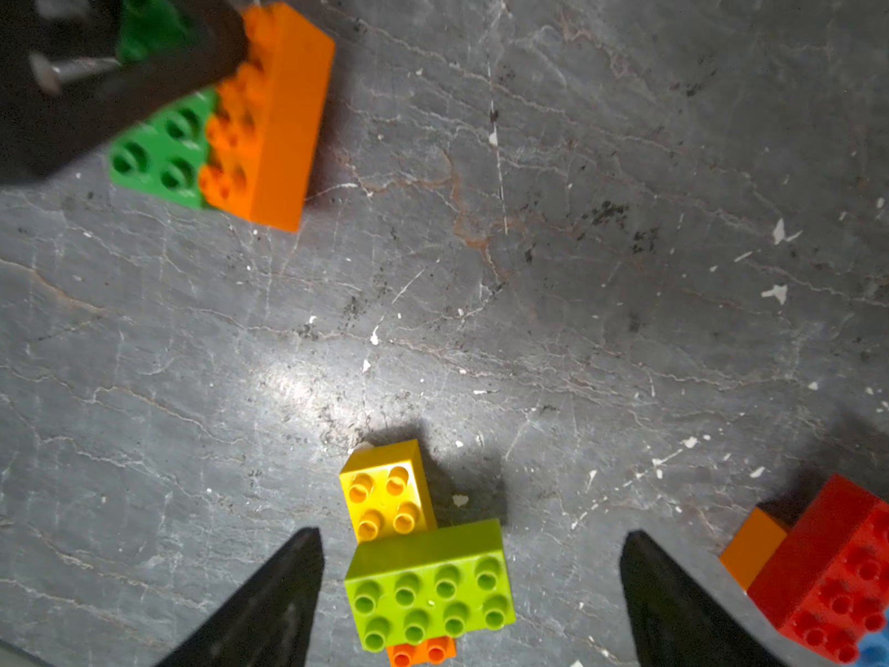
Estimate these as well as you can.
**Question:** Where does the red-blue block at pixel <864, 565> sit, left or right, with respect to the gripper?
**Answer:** right

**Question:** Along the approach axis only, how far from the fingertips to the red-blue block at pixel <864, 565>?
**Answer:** roughly 3.1 centimetres

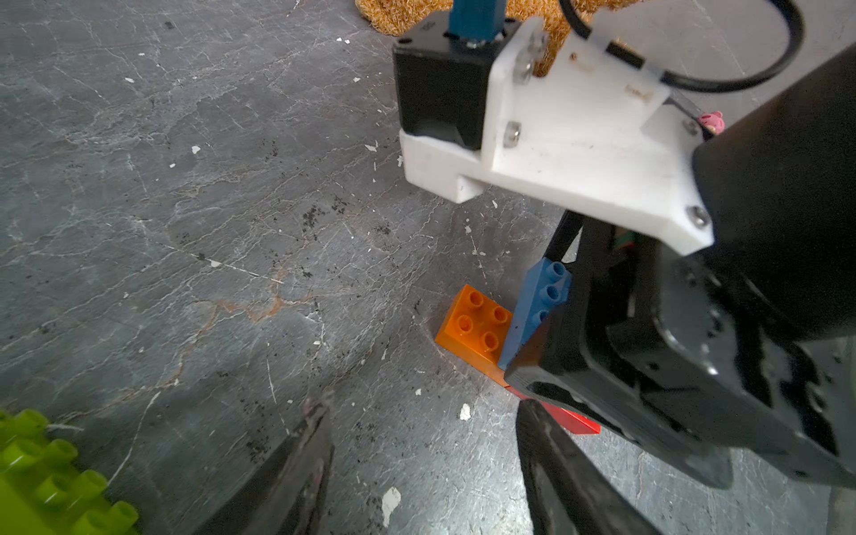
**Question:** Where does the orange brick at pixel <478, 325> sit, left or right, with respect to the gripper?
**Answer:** right

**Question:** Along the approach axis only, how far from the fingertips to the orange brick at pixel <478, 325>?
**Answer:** roughly 7.0 centimetres

